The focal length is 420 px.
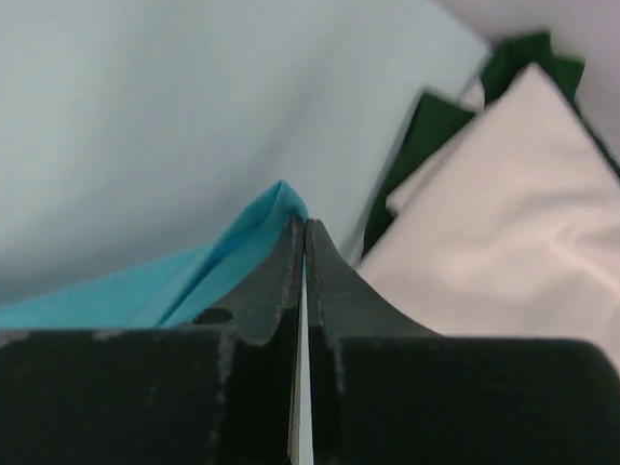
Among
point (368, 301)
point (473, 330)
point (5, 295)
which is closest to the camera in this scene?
point (368, 301)

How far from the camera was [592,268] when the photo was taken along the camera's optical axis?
0.328 meters

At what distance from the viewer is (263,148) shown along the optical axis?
25.8 centimetres

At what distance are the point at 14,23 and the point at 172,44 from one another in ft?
0.247

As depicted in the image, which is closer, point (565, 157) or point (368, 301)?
point (368, 301)

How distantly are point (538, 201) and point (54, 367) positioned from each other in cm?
32.9

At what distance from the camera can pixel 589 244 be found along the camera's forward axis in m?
0.326

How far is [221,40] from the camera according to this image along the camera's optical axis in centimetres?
25.3

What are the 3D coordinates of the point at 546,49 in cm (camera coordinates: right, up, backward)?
(16.0, 12.4, -30.1)

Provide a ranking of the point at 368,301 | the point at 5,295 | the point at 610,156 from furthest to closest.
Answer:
1. the point at 610,156
2. the point at 5,295
3. the point at 368,301

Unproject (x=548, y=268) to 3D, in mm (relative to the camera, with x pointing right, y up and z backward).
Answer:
(169, -26, -314)

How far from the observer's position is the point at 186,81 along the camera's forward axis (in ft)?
0.803

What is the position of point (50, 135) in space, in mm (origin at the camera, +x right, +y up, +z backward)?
(-134, 50, -220)

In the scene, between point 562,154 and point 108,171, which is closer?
point 108,171

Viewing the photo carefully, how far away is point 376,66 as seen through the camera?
11.38 inches

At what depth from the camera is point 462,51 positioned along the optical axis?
317 millimetres

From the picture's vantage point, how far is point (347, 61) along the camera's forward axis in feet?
0.924

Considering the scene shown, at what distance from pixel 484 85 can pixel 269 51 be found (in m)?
0.156

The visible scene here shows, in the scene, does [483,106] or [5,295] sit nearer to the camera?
[5,295]

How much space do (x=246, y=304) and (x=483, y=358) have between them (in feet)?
0.162

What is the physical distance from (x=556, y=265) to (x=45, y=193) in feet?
1.082

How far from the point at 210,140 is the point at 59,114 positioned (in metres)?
0.076

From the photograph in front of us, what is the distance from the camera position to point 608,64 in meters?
0.302
